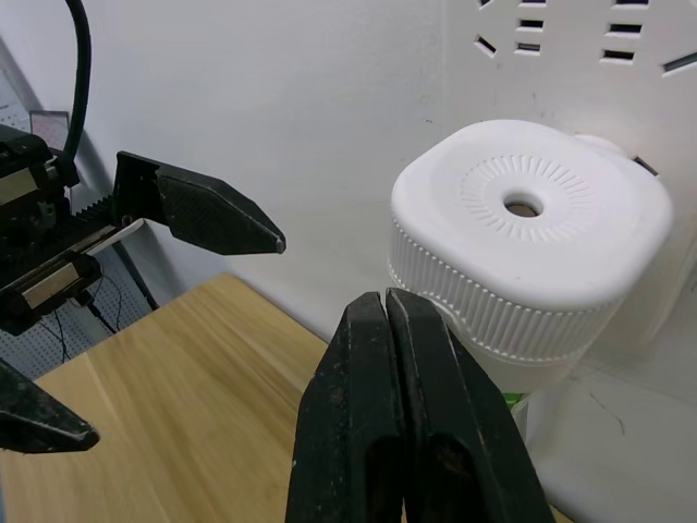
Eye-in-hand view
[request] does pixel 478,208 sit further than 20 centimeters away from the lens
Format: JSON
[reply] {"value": false}
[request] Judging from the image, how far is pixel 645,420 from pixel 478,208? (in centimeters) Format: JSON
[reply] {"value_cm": 16.3}
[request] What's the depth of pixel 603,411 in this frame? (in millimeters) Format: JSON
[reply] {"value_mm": 204}
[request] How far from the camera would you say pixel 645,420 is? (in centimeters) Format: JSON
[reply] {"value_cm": 18.9}
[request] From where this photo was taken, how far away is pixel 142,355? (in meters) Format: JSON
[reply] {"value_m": 0.487}
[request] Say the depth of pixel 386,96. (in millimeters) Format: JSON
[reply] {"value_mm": 212}
